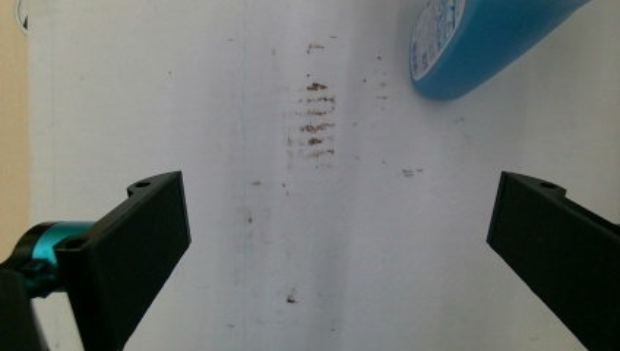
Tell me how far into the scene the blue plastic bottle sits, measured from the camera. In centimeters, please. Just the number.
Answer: 16.4
